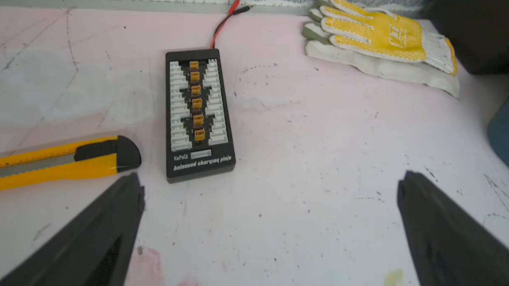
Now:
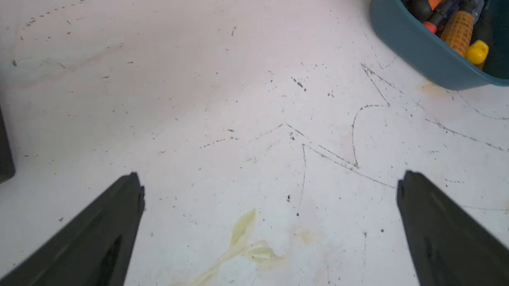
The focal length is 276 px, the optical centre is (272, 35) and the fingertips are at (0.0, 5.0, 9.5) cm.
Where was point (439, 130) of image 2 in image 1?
out of view
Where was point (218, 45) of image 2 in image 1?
[365, 122]
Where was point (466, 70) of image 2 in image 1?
out of view
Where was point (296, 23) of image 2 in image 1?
[425, 123]
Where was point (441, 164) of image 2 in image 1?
out of view
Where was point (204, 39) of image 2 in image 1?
[356, 115]
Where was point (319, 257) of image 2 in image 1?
out of view
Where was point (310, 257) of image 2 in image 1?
out of view
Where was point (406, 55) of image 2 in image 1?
out of view
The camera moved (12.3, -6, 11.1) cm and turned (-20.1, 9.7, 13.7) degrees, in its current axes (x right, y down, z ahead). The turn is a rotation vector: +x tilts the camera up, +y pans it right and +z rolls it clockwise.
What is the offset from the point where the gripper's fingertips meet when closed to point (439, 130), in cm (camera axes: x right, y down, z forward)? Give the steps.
In image 1: out of view, so can't triangulate
Estimated depth ≈ 28.8 cm
Right of the camera ≈ 17.5 cm
Down from the camera ≈ 9.3 cm
Offset = (right, down, depth) - fingertips = (17.5, 9.3, 28.8) - (0.0, 5.0, 9.5) = (17.5, 4.3, 19.3) cm
Between the fingers? no
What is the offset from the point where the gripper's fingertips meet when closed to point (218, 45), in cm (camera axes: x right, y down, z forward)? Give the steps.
In image 1: (365, 122)
Lens distortion: small
Without the rotation = (365, 122) rotated by (20.1, -9.7, -13.7) degrees = (318, 5)
Disparity in x = 318 - 218 = 100 px
Pixels from centre = 318 - 272 = 46 px
Depth = (focal length · move right - pixels from centre · move ahead) / disparity = (276 · 12.3 - 46 · 11.1) / 100 = (3394.8 - 510.6) / 100 = 2884.2 / 100 = 28.8 cm
Right of the camera = (x - centre x) · depth / focal length = (218 - 272) · 28.8 / 276 = -5.6 cm
Down from the camera = (y - centre y) · depth / focal length = (45 - 35) · 28.8 / 276 = 1.0 cm
Offset = (right, down, depth) - fingertips = (-5.6, 1.0, 28.8) - (0.0, 5.0, 9.5) = (-5.6, -4.0, 19.3) cm
Between the fingers? no
